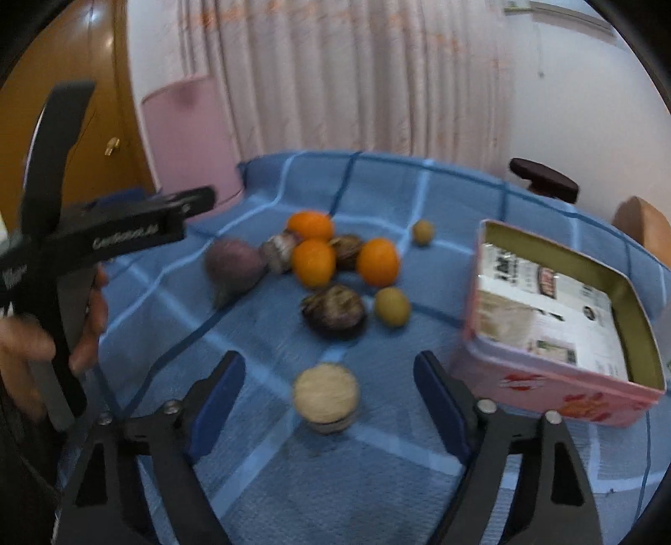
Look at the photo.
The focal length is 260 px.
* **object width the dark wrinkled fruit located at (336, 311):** 4 centimeters
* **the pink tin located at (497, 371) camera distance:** 11 centimeters
